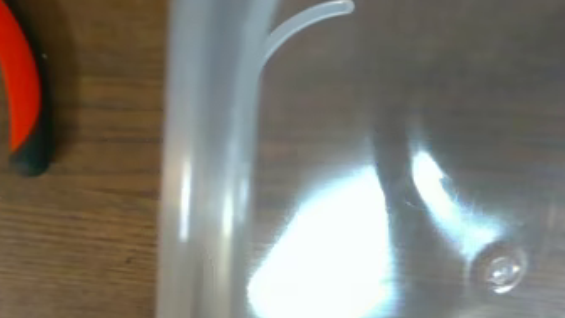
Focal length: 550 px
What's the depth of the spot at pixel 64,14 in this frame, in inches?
6.3in
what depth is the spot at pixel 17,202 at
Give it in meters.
0.161m
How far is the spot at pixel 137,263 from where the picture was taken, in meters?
0.170m
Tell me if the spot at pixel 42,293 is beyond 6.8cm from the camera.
Yes
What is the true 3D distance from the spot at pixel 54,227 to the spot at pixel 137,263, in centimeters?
2.9cm
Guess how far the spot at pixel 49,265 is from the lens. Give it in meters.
0.165m
